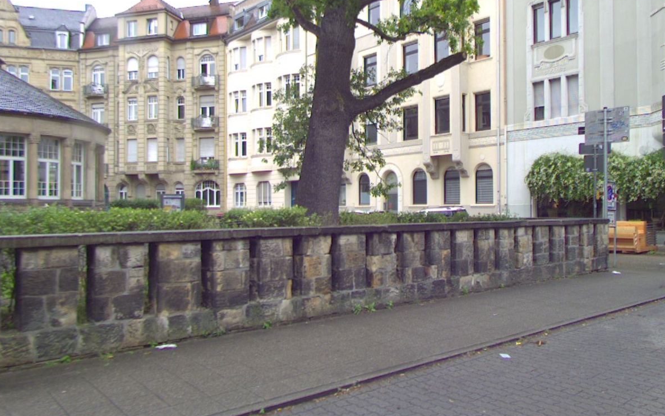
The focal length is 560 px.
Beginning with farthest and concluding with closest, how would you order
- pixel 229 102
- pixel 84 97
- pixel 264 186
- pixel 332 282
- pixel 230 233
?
pixel 84 97, pixel 229 102, pixel 264 186, pixel 332 282, pixel 230 233

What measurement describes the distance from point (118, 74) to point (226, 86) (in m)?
10.7

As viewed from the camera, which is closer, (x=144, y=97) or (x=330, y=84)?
(x=330, y=84)

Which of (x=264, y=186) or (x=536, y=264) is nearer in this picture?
(x=536, y=264)

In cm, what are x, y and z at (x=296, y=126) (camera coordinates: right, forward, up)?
(-92, 1418, 201)

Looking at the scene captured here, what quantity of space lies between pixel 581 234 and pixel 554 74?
17244 millimetres

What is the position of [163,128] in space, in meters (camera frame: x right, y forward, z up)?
(-15.12, 49.90, 6.87)

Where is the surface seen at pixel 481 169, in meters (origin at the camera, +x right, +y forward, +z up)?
(7.82, 29.01, 1.92)

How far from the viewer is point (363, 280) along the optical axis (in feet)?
24.0

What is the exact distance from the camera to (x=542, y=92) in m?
26.4

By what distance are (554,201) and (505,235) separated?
888 inches

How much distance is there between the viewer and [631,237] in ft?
65.4

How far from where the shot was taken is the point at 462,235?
8713 mm

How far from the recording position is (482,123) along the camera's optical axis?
1162 inches

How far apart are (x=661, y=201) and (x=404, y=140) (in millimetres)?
13624

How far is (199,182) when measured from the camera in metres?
50.4

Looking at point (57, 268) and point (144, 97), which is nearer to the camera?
point (57, 268)

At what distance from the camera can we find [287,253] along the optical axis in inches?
258

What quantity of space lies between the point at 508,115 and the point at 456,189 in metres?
4.88

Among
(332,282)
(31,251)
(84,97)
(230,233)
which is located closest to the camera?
(31,251)

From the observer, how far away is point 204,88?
164 feet

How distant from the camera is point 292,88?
47.4 feet

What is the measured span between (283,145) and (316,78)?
9.74ft
